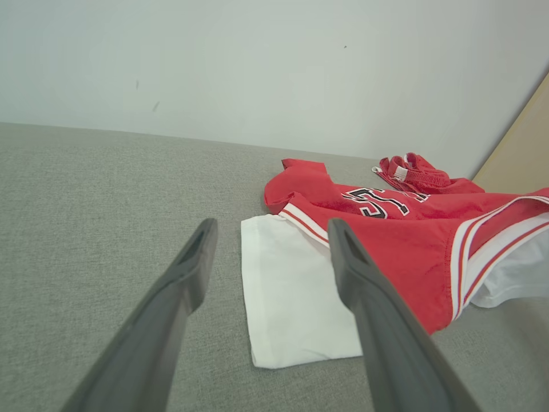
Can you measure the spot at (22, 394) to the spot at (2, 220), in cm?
13.7 centimeters

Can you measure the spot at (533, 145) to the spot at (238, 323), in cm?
119.9 centimeters

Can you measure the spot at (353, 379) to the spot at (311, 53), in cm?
57.4 centimeters

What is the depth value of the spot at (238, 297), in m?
0.219 meters

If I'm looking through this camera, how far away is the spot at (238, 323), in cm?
20.4 centimeters

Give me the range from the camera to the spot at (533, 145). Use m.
0.934 meters

